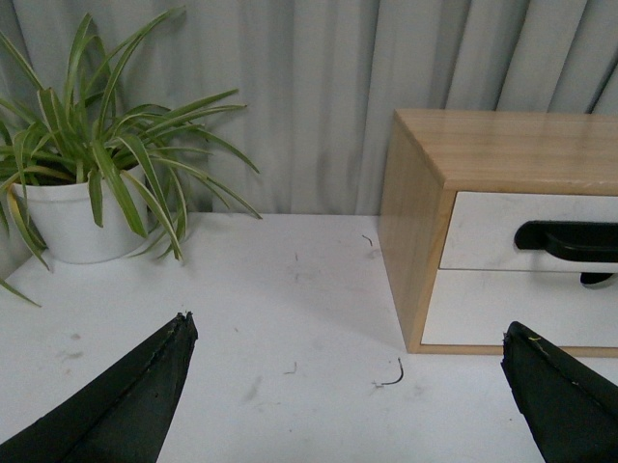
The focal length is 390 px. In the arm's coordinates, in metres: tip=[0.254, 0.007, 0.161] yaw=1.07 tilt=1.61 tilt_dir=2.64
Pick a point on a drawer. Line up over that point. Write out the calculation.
Drawer: at (489, 230)
Where the gripper would land: below the picture
Offset right in the picture ≈ 0.154 m
Offset up in the picture ≈ 0.227 m
Picture right, in the arm's axes = (cos(yaw), sin(yaw)) = (cos(1.07), sin(1.07)) = (0.480, 0.877)
Picture up, in the arm's axes = (-sin(yaw), cos(yaw)) = (-0.877, 0.480)
Move = offset right * picture right + offset up * picture up = 0.154 * (0.480, 0.877) + 0.227 * (-0.877, 0.480) = (-0.125, 0.244) m
New position = tip + move = (0.254, 0.007) + (-0.125, 0.244) = (0.129, 0.251) m
Length of the move = sqrt((-0.125)^2 + 0.244^2) = 0.274 m
Lined up already (within 0.02 m)? 0.274 >= 0.02, so no
